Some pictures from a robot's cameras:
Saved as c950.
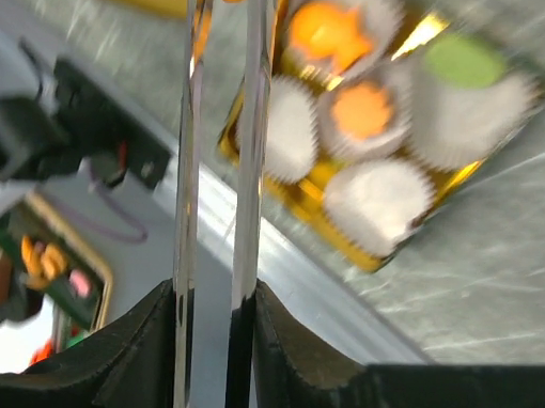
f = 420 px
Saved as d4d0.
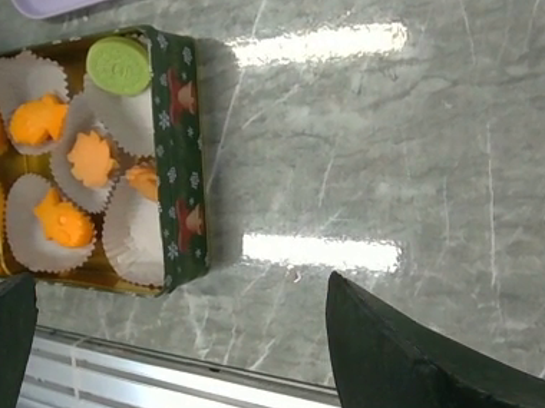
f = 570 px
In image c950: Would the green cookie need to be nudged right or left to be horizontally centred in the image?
Left
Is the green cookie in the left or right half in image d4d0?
Left
